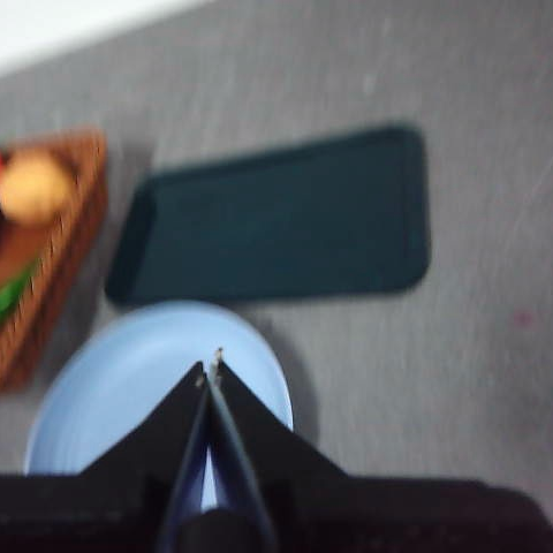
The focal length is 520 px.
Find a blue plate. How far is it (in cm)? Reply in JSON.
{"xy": [116, 379], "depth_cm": 41.3}
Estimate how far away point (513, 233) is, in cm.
34.1
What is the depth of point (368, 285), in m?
0.360
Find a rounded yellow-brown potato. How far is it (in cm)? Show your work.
Position in the image: (35, 187)
Endpoints: (9, 218), (55, 159)
Apparent span = √((55 - 9)² + (218 - 159)²) = 75 px
Physical span ≈ 7.8 cm
Distance = focal length × physical span / apparent span = 520 × 7.8 / 75 = 54.1 cm
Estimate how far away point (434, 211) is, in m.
0.374
